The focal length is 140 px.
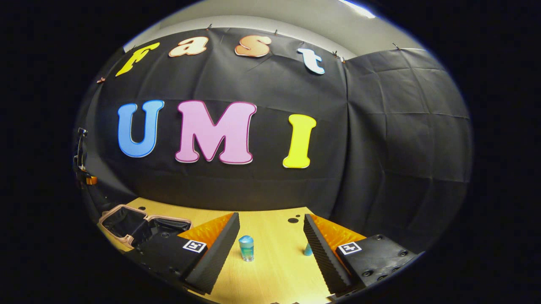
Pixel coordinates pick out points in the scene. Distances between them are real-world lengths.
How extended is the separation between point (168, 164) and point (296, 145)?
2.095 ft

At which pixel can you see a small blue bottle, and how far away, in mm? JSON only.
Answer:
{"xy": [247, 248], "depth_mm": 292}

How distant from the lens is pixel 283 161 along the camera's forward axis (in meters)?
0.659

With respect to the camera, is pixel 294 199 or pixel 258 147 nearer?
pixel 258 147

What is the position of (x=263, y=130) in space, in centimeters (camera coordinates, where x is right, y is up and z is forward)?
(-3.4, 12.9, 60.4)

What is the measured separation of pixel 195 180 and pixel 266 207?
413 mm

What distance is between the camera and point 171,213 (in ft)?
1.668

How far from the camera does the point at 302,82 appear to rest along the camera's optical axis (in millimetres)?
666

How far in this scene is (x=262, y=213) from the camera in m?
0.684

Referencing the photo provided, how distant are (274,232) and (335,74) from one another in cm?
122.7

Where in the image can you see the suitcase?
[139,225]

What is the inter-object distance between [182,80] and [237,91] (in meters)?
0.298

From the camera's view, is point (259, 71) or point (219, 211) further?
point (219, 211)

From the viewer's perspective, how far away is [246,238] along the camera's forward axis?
0.300 m

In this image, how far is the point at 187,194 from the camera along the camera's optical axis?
22.62 inches

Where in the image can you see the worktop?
(270, 270)

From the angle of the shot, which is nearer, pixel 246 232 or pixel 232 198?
pixel 246 232

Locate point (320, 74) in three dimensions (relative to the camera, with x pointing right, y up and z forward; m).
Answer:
(0.330, 0.621, 0.717)

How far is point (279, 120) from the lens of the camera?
2.053ft

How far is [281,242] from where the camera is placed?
44.1cm
